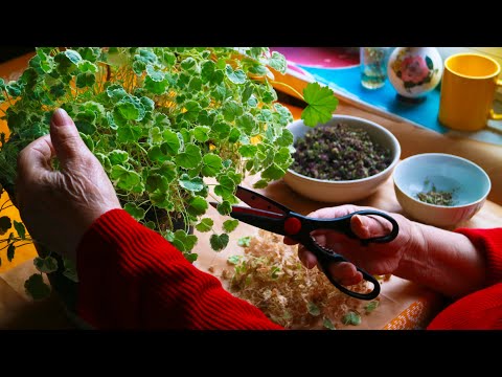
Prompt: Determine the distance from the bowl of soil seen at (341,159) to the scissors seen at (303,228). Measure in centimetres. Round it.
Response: 26

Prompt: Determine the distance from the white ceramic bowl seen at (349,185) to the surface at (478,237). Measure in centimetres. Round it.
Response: 19

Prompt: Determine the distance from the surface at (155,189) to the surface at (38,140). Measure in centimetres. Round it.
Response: 14

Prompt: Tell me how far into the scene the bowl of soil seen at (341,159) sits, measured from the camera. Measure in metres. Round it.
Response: 1.32

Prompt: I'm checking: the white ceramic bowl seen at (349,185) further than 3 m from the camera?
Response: no

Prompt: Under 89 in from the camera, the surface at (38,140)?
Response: yes

